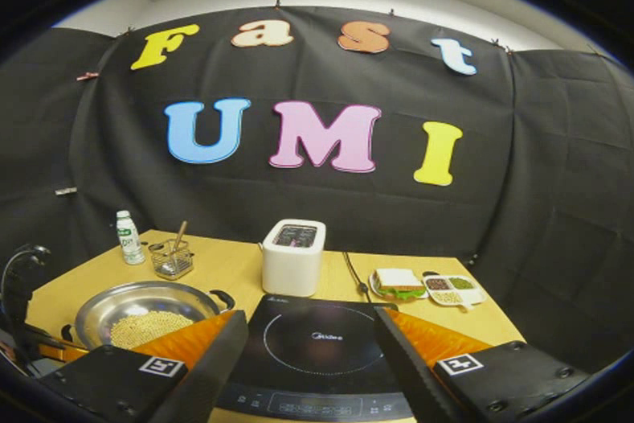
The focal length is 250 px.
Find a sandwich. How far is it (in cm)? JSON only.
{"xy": [395, 285], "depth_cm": 49.6}
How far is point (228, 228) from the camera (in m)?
0.89
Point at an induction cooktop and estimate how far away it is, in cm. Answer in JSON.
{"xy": [310, 375], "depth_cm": 26.8}
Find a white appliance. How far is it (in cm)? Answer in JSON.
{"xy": [292, 244], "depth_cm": 49.3}
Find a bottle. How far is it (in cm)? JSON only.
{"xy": [124, 224], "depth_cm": 50.1}
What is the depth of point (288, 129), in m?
0.72
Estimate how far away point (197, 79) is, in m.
0.64
